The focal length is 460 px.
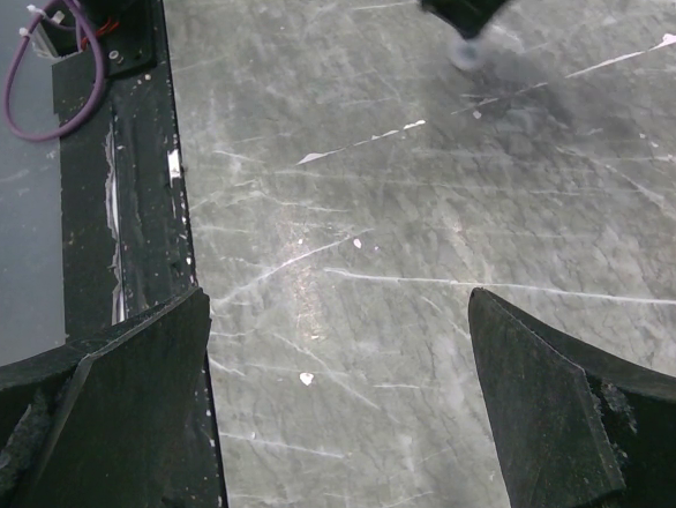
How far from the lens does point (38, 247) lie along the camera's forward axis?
0.413 metres

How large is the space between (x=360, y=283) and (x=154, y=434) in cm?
23.8

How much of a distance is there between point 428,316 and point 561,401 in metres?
0.245

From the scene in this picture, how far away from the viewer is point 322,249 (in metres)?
0.355

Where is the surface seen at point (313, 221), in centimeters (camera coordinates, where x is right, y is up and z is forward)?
(-2.0, 2.6, 36.4)

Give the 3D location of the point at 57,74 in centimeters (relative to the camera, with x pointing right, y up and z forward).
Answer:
(-29.2, 18.6, 47.2)

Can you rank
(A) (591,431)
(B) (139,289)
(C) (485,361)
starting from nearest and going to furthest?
1. (A) (591,431)
2. (C) (485,361)
3. (B) (139,289)

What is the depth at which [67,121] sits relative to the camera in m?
0.449

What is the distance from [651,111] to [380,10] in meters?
0.244

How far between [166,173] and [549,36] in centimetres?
35.0

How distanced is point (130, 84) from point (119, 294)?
214 mm

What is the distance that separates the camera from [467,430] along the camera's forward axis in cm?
29.6

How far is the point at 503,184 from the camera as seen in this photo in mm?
338

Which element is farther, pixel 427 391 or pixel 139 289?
pixel 139 289

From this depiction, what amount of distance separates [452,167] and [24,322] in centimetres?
38.0

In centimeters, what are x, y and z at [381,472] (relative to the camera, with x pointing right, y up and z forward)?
(2.9, -14.4, 30.0)

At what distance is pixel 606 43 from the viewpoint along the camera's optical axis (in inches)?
13.89

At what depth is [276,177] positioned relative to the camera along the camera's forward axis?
0.384m

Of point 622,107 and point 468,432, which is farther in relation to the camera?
point 622,107

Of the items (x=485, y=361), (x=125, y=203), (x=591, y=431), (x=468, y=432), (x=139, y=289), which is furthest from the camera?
(x=125, y=203)

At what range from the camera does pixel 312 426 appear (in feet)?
1.045

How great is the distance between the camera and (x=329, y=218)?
362mm

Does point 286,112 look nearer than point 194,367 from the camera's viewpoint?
No
